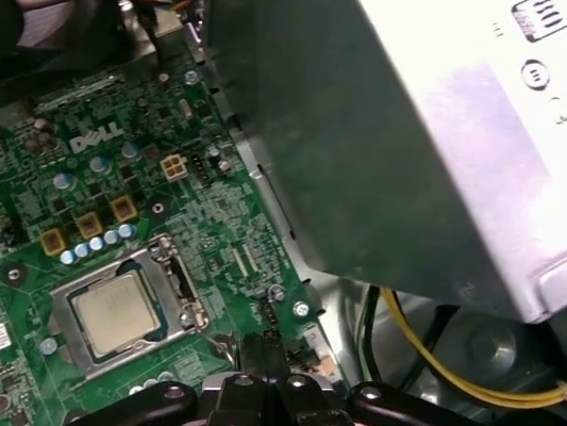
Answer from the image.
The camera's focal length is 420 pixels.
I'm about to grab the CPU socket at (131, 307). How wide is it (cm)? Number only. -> 6.4
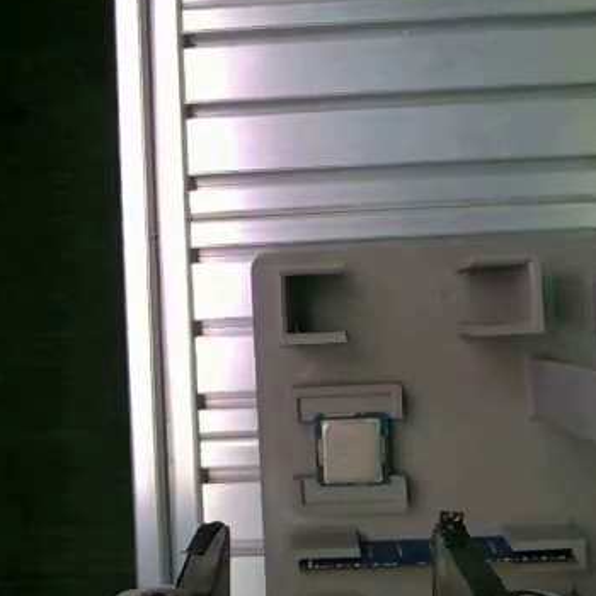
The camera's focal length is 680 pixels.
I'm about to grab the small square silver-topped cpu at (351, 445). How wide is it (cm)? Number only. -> 3.5
